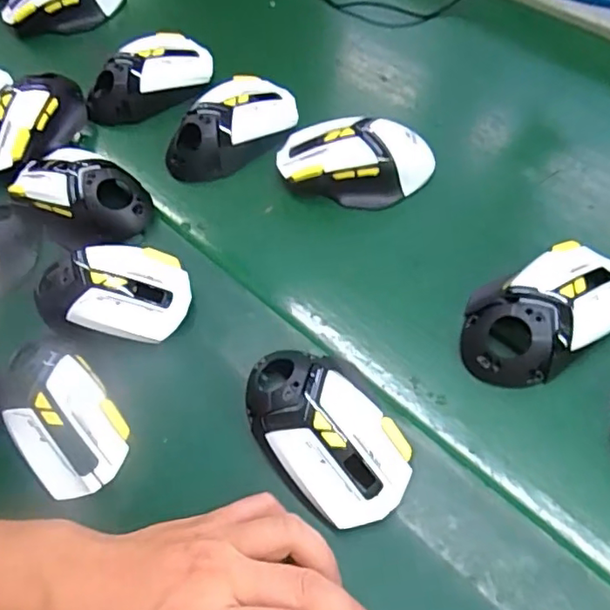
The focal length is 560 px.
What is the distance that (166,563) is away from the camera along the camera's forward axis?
281 mm

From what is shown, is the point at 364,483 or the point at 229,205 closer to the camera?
the point at 364,483

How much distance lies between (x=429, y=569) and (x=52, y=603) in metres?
0.20

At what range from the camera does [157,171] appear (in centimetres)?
47.8

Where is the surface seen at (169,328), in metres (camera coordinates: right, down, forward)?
(-0.093, 0.016, 0.386)

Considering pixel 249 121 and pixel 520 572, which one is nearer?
pixel 520 572

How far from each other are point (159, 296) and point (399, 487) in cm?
20.0

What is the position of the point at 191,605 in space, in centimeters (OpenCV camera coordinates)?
(-5.3, 13.9, 26.2)

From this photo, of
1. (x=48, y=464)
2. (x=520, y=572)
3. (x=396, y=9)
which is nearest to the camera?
(x=520, y=572)

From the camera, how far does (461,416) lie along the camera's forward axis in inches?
14.17

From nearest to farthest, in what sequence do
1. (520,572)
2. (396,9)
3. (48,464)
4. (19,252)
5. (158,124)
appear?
(520,572)
(48,464)
(19,252)
(158,124)
(396,9)

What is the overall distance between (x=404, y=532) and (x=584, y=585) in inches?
3.79

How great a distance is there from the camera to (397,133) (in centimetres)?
43.6

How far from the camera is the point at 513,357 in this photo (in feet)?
1.17

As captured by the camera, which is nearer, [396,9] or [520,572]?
[520,572]

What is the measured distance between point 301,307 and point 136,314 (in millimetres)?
114

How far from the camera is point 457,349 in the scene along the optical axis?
1.237 ft

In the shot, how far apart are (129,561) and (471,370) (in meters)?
0.23

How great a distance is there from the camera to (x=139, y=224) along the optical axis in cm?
43.9

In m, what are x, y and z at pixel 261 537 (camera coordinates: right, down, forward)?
(-0.022, 0.119, 0.290)

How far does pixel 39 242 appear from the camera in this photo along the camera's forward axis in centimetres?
43.4

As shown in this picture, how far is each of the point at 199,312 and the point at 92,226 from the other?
11.3 cm

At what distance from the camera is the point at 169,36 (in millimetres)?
528
